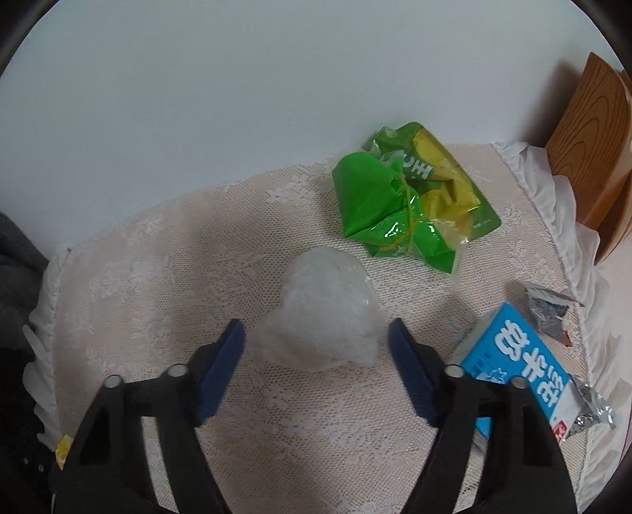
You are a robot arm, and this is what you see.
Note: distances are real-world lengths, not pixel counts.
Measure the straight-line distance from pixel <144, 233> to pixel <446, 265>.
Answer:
Roughly 25.7 cm.
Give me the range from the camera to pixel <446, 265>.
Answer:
The camera is 14.6 cm from pixel <446, 265>.
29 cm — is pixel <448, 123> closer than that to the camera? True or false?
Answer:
True
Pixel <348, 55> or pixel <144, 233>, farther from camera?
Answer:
Pixel <144, 233> is further.
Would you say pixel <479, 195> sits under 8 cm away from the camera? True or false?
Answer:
False
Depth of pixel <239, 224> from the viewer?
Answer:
That's 18.3 cm.
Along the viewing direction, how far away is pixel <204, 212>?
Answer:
That's 19.2 cm.
